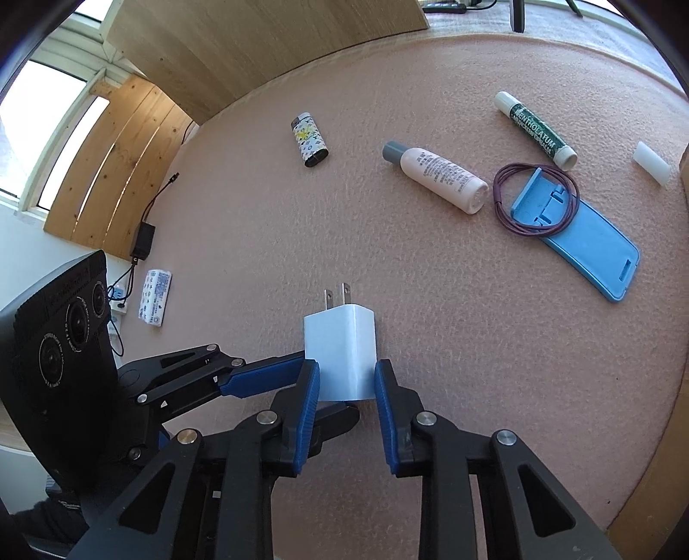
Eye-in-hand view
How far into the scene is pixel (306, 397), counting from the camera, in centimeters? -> 9.0
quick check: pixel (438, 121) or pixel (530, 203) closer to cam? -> pixel (530, 203)
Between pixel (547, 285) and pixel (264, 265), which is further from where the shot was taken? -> pixel (264, 265)
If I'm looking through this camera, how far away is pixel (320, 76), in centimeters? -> 24.7
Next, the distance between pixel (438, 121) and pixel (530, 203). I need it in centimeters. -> 9.2
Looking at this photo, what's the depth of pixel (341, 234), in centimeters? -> 17.0
